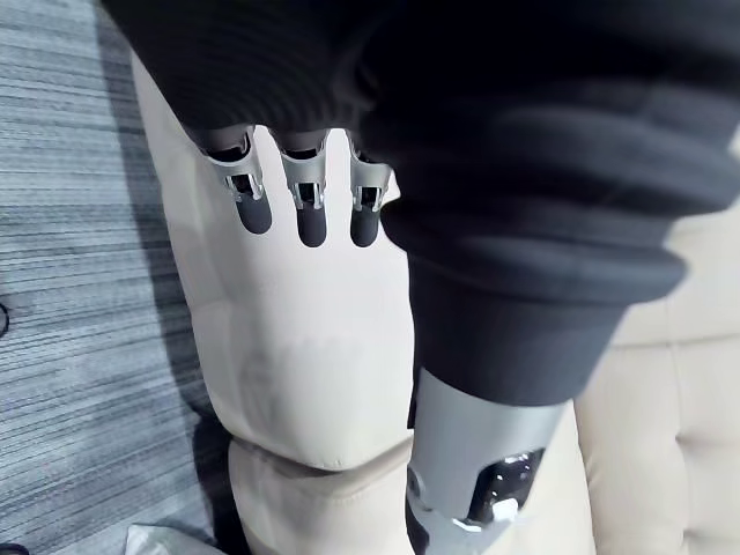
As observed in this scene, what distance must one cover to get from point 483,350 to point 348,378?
31.9cm

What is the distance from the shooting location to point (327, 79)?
6.7 centimetres

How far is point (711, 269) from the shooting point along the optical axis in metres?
0.612

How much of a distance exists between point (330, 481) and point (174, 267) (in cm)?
41.7

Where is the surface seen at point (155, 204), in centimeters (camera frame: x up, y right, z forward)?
(13.3, -35.5, 55.6)

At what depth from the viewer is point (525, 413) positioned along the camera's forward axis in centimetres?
6.3

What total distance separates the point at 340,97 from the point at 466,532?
0.323 ft

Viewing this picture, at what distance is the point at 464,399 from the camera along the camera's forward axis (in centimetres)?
6.6

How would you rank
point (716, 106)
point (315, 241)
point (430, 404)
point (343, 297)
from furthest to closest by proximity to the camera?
point (343, 297)
point (315, 241)
point (430, 404)
point (716, 106)

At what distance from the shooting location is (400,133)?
60 mm

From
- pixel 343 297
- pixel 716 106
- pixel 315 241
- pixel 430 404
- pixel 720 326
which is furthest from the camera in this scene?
pixel 720 326

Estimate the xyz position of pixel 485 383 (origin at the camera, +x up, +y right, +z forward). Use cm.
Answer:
(-1.7, 1.9, 6.3)

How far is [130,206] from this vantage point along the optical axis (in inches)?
21.09

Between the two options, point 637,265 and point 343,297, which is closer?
point 637,265

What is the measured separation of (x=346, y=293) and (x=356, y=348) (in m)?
0.059

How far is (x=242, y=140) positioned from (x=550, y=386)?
10.7 centimetres

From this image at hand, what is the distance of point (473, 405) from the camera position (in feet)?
0.215

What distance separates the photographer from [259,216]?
16.3 cm

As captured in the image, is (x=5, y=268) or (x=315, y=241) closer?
(x=315, y=241)

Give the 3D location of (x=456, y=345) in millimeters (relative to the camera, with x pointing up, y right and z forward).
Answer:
(-10, 14, 64)

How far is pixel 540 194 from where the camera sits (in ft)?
0.171

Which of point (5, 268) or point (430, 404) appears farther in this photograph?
point (5, 268)

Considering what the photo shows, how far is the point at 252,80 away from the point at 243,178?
7.6cm
